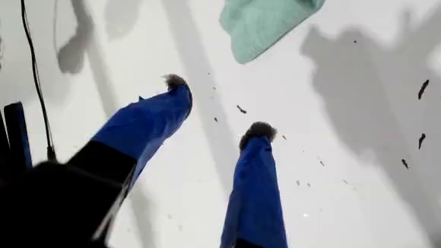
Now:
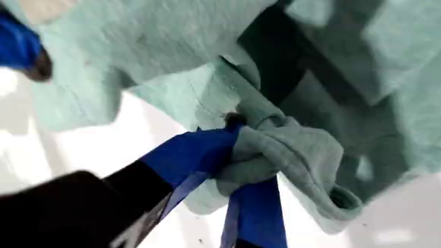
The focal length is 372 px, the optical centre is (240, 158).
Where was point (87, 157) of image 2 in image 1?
[132, 52]
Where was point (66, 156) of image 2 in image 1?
[116, 57]
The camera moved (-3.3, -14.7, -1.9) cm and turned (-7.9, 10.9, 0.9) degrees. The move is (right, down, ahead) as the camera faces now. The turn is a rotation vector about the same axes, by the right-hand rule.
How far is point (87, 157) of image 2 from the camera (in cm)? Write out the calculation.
Match in image 1: (132, 52)
Lens distortion: small
Without the rotation = (132, 52) rotated by (7.9, -10.9, -0.9) degrees = (39, -15)
Shift in y = -15 - 157 = -172 px
Pixels from centre = -15 - 158 = -173 px
Depth = (focal length * move down - pixels from centre * move ahead) / shift = (372 * (-14.7) - (-173) * (-1.9)) / (-172) = (-5468.4 - 328.7) / (-172) = -5797.1 / (-172) = 33.7 cm
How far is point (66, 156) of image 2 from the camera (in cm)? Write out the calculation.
Match in image 1: (116, 57)
Lens distortion: small
Without the rotation = (116, 57) rotated by (7.9, -10.9, -0.9) degrees = (19, -10)
Shift in y = -10 - 156 = -166 px
Pixels from centre = -10 - 158 = -168 px
Depth = (focal length * move down - pixels from centre * move ahead) / shift = (372 * (-14.7) - (-168) * (-1.9)) / (-166) = (-5468.4 - 319.2) / (-166) = -5787.6 / (-166) = 34.9 cm
